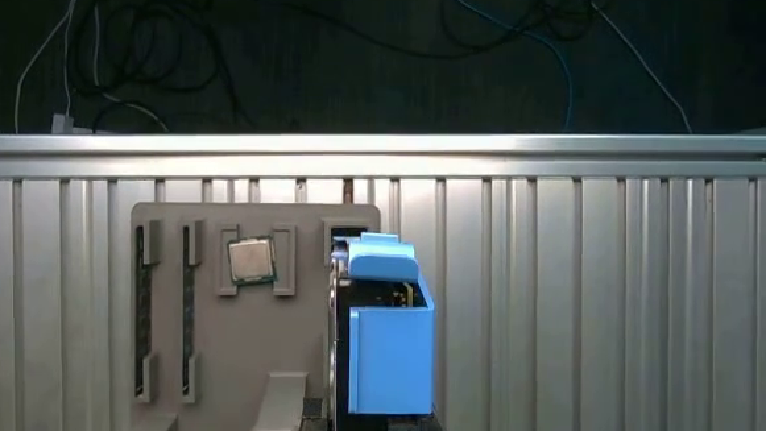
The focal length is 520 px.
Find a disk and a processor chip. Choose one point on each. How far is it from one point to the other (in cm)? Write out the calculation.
Disk: at (384, 318), depth ≈ 11.5 cm
Processor chip: at (252, 261), depth ≈ 42.3 cm
Difference in the image plane ≈ 8.4 cm
Depth difference = 42.3 - 11.5 = 30.8 cm
Distance = √(difference in the image plane² + depth difference²) = √(8.4² + 30.8²) = 31.9 cm
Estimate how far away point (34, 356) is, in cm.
43.8
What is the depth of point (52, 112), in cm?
128.6
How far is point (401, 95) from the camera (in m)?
1.30
